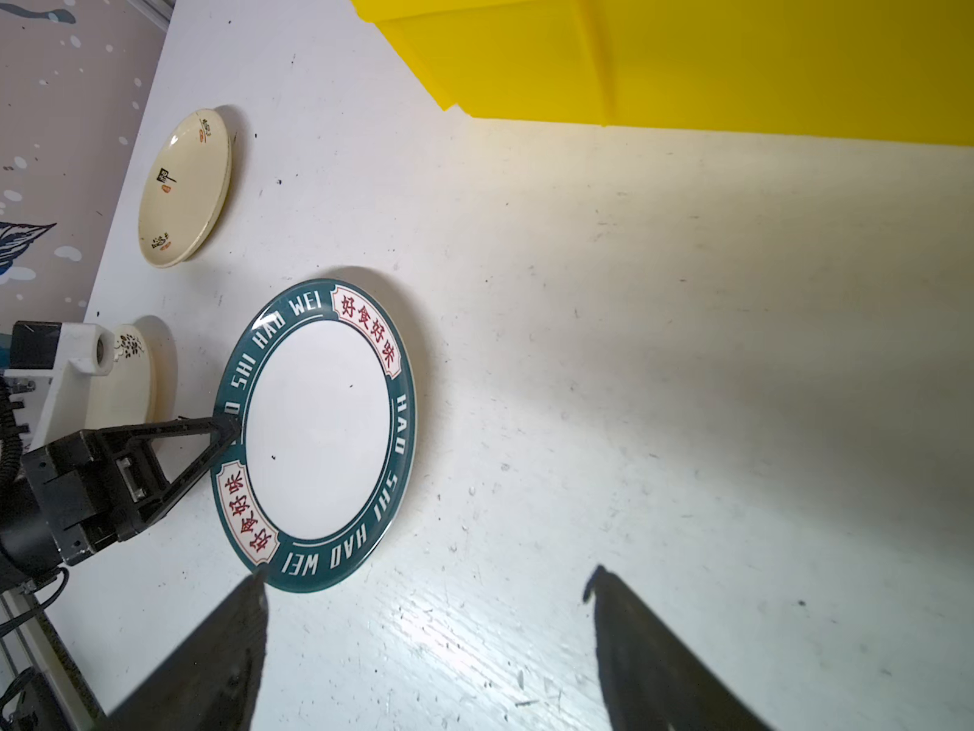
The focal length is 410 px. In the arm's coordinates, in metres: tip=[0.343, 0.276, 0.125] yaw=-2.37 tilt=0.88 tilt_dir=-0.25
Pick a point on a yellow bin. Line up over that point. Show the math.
Yellow bin: pixel (873, 69)
Where the gripper would land: (561, 537)
Gap right in the picture ~ 0.117 m
Gap up in the picture ~ 0.140 m
Picture right, in the arm's axes = (cos(yaw), sin(yaw)) = (cos(-2.37), sin(-2.37)) = (-0.717, -0.697)
Picture up, in the arm's axes = (-sin(yaw), cos(yaw)) = (0.697, -0.717)
Move = gap right * picture right + gap up * picture up = 0.117 * (-0.717, -0.697) + 0.140 * (0.697, -0.717) = (0.014, -0.182) m
New position = tip + move = (0.343, 0.276) + (0.014, -0.182) = (0.357, 0.094) m
Length of the move = sqrt(0.014**2 + (-0.182)**2) = 0.183 m
Lined up before the move (within 0.02 m)? 0.183 >= 0.02, so no
